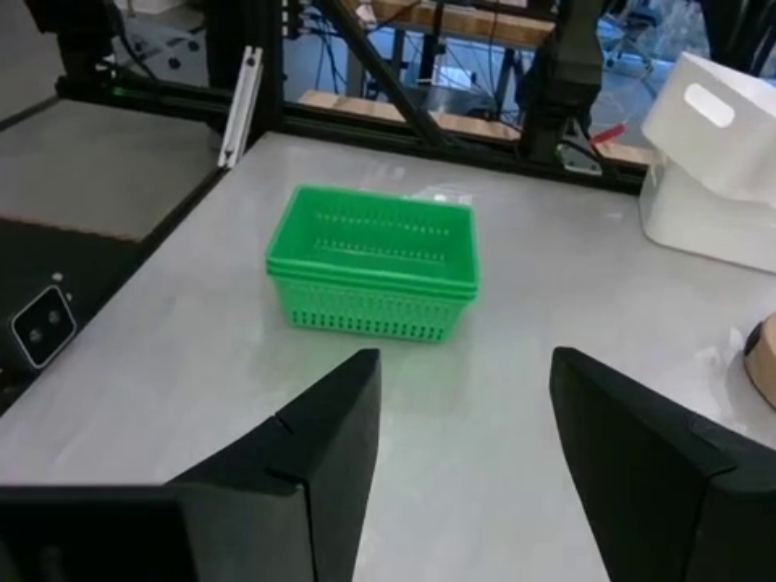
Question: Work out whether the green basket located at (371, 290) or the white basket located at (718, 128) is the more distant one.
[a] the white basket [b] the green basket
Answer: a

